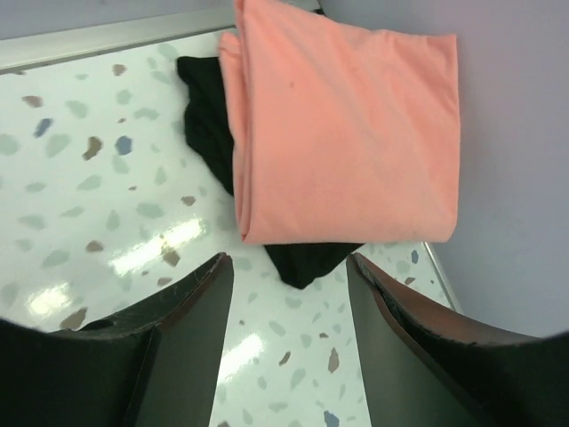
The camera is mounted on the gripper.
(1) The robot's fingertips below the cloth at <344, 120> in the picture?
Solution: yes
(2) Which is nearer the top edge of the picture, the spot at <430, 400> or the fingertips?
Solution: the fingertips
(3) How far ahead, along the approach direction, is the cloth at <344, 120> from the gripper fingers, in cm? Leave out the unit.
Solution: 18
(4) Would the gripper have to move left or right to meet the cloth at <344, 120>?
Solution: right
